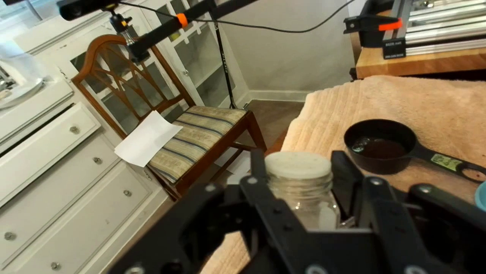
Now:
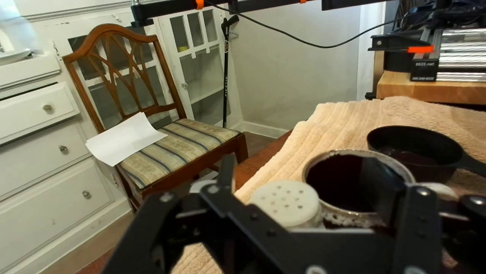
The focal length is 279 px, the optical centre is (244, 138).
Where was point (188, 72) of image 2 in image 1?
[185, 55]
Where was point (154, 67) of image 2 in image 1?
[153, 63]
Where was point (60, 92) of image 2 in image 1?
[80, 112]
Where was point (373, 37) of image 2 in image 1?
[345, 21]
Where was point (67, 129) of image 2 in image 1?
[95, 142]
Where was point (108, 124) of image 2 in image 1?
[127, 126]
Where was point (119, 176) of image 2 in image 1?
[151, 172]
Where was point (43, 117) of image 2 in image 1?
[72, 137]
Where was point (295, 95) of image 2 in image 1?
[293, 55]
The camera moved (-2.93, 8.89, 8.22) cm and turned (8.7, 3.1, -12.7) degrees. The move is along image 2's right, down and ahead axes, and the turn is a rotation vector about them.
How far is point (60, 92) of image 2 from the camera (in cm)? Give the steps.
Same point in image 1: (80, 112)
Lens distortion: small
With the camera's turn undone = (80, 112) rotated by (-8.7, -3.1, 12.7) degrees = (67, 116)
Parallax in y = 116 - 92 = 24 px
Pixels from centre = 116 - 138 = -22 px
Depth = (focal length * move down - pixels from centre * move ahead) / parallax = (279 * 8.89 - (-22) * 8.22) / 24 = (2480.31 - (-180.84)) / 24 = 2661.15 / 24 = 110.9 cm
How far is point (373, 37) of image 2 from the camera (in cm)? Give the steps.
Same point in image 1: (345, 21)
Lens distortion: small
With the camera's turn undone = (345, 21) rotated by (-8.7, -3.1, 12.7) degrees = (342, 91)
Parallax in y = 91 - 37 = 54 px
Pixels from centre = 91 - 138 = -47 px
Depth = (focal length * move down - pixels from centre * move ahead) / parallax = (279 * 8.89 - (-47) * 8.22) / 54 = (2480.31 - (-386.34)) / 54 = 2866.65 / 54 = 53.1 cm
